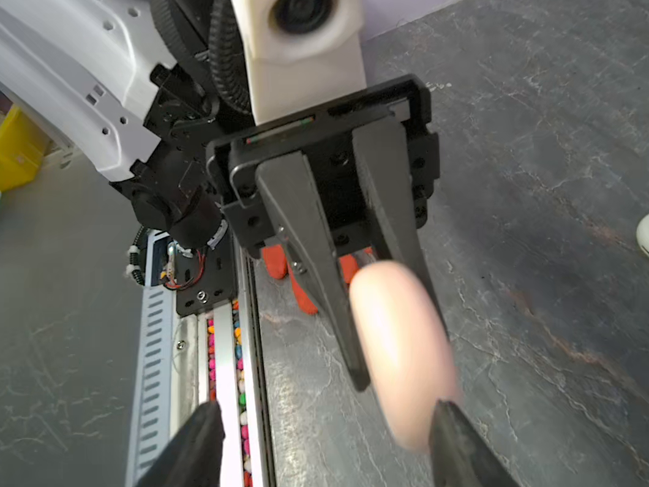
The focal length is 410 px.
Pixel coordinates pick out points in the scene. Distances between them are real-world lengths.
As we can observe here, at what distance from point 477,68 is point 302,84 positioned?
0.455m

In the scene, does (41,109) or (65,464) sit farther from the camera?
(65,464)

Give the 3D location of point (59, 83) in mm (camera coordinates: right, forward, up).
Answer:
(-221, 330, 126)

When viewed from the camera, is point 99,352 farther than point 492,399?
Yes

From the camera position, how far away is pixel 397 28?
2.036ft

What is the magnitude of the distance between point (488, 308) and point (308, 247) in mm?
285

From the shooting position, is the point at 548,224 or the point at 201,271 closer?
the point at 548,224

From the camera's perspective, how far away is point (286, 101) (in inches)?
6.56

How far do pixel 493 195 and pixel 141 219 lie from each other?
369 mm

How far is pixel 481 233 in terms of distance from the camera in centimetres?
41.7

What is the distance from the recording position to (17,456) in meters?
0.448

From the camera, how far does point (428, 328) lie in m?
0.115

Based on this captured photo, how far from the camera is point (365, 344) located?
122 millimetres

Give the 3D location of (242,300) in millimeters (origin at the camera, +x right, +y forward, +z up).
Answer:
(-89, 461, -55)

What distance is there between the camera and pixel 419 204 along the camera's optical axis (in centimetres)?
19.8

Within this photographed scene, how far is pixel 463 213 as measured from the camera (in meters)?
0.432

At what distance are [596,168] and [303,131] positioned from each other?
37.9cm

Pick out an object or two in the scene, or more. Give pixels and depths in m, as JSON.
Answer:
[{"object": "pink case", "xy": [404, 353], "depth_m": 0.112}]
